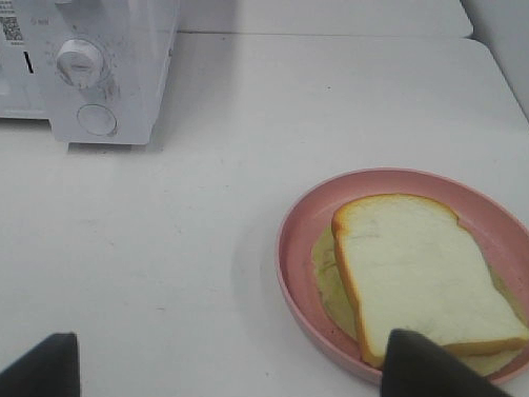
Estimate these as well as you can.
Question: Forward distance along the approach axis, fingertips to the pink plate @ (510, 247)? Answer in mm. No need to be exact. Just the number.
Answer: 295

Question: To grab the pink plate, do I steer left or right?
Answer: right

